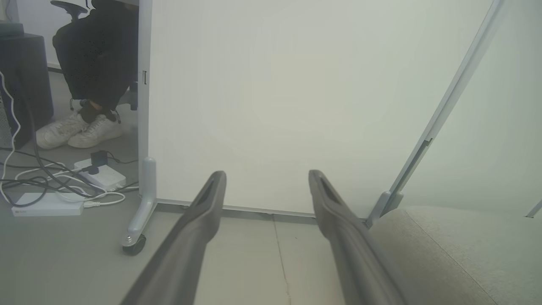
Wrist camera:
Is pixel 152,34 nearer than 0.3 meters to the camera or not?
no
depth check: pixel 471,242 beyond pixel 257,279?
no
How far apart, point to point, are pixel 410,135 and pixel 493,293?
approximately 0.559 meters
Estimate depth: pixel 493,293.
approximately 0.363 meters
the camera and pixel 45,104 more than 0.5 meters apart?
yes
